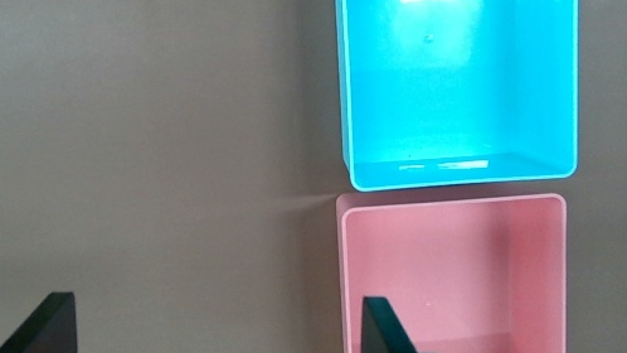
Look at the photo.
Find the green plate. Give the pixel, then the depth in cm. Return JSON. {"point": null, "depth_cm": null}
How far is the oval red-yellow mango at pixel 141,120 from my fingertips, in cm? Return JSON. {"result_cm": null}
